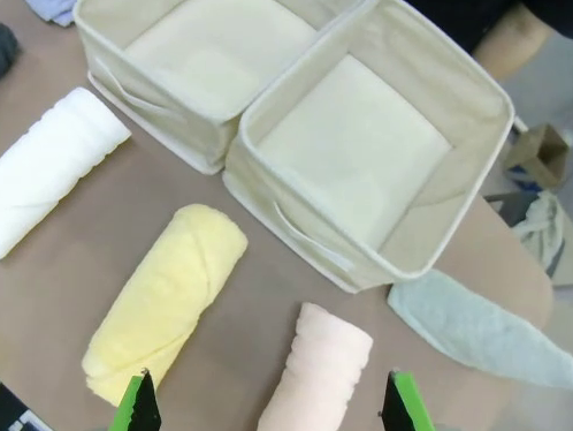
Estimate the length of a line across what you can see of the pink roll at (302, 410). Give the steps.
Physical size ≈ 8.2 cm
Edge pixels: (270, 398), (341, 425)
Size in the image = sqrt((341 - 270)^2 + (425 - 398)^2) = 76 px
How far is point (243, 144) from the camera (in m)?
0.35
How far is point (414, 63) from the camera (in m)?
0.47
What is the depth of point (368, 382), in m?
0.50
